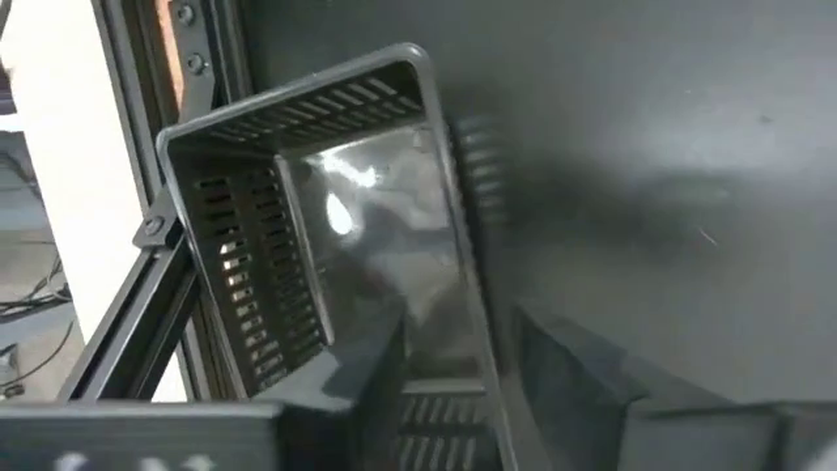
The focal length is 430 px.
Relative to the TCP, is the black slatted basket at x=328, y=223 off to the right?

No.

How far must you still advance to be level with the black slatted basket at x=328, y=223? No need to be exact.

0.10 m.

